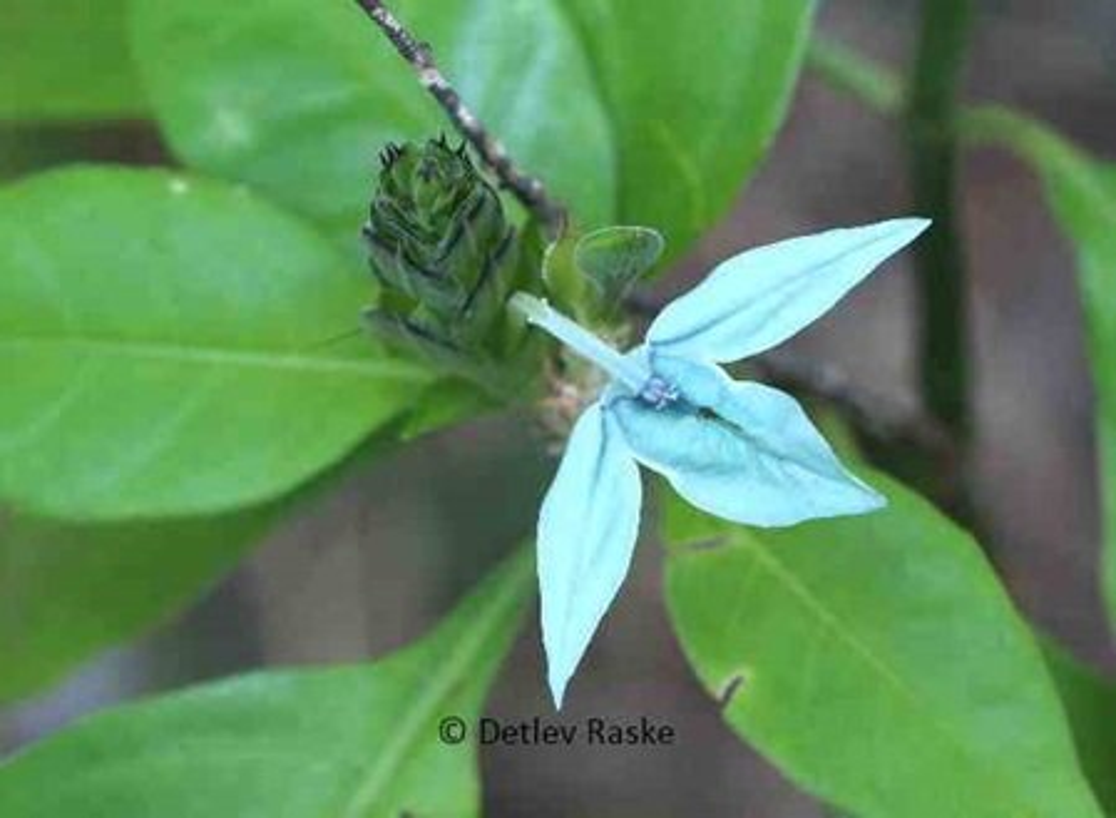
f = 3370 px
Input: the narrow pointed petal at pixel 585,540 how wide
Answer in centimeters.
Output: 1.0
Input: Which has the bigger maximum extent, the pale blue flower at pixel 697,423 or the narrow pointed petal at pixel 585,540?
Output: pale blue flower
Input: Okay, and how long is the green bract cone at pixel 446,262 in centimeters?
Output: 2.6
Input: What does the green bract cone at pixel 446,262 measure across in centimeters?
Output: 1.7
